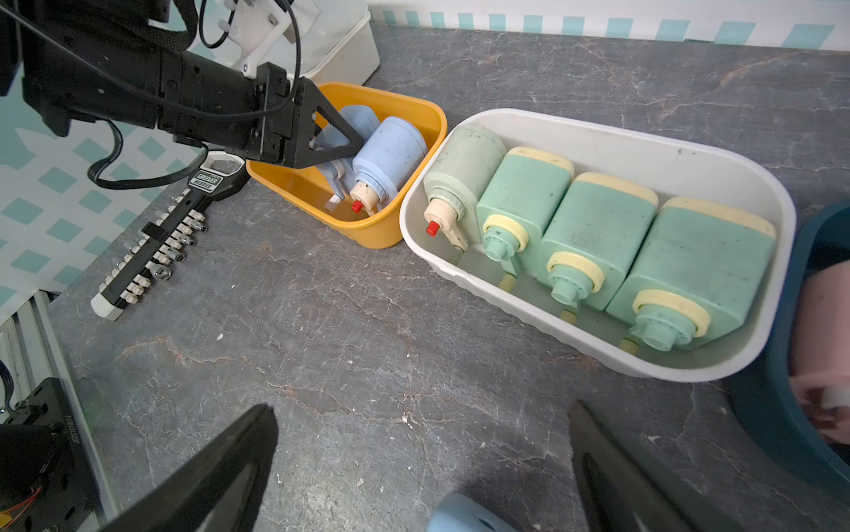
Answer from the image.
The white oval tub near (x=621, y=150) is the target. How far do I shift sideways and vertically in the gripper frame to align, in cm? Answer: You'd move 16.8cm to the right and 5.2cm up.
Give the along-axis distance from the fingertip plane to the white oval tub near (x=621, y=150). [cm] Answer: About 19.9cm, forward only.
